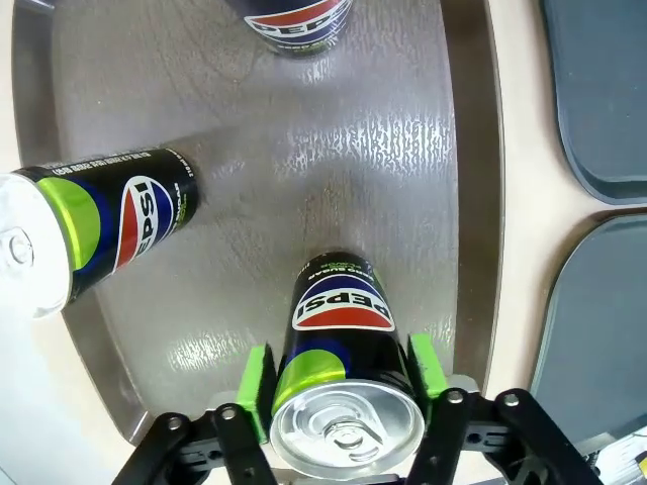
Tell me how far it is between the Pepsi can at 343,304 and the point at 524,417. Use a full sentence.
The estimated distance from the point at 524,417 to the Pepsi can at 343,304 is 82 mm.
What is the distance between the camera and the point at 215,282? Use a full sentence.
The distance from the camera to the point at 215,282 is 222 mm.
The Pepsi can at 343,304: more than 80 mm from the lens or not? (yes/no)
Yes
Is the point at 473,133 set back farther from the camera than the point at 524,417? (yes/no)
Yes
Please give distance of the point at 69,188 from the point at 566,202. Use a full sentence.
The actual distance between the point at 69,188 and the point at 566,202 is close to 264 mm.
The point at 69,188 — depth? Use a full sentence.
Measured from the camera, the point at 69,188 is 95 mm away.
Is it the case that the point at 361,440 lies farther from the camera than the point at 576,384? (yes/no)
No
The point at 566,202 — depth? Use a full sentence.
The estimated depth of the point at 566,202 from the camera is 205 mm.
